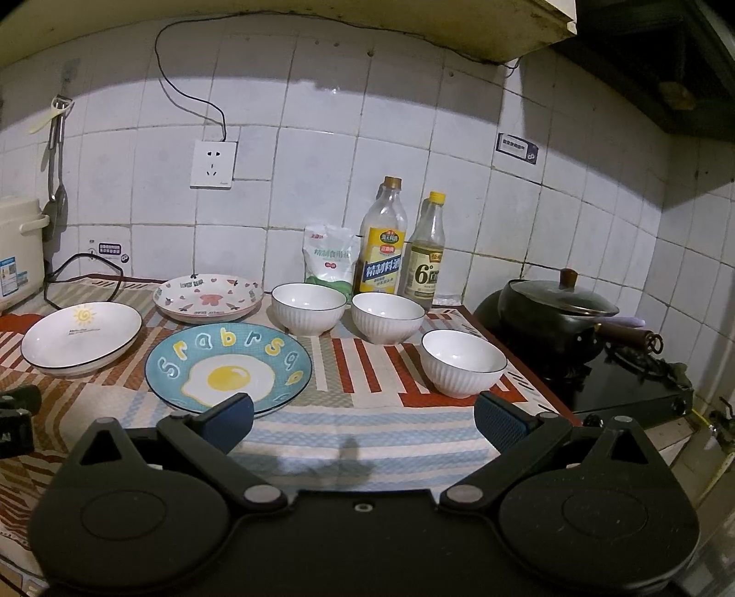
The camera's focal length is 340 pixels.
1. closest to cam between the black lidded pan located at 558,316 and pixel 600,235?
It's the black lidded pan located at 558,316.
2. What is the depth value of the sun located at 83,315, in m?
It's roughly 0.421 metres from the lens.
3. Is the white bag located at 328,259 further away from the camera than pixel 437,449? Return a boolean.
true
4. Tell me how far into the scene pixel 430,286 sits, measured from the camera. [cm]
I'd estimate 68.7 centimetres.
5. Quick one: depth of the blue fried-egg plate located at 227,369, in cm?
Close to 40.3 centimetres.
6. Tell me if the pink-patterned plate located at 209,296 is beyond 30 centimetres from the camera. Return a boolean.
true
